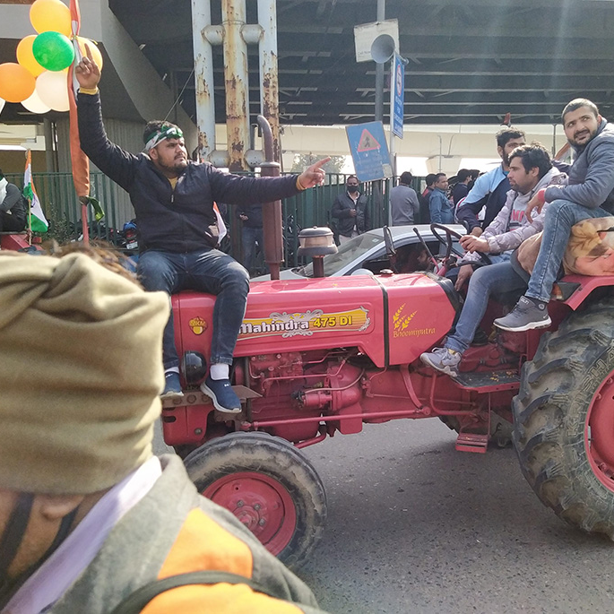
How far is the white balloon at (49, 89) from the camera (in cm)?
414.1
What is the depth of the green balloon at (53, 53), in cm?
378.3
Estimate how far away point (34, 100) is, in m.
4.61
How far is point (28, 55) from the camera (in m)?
4.28
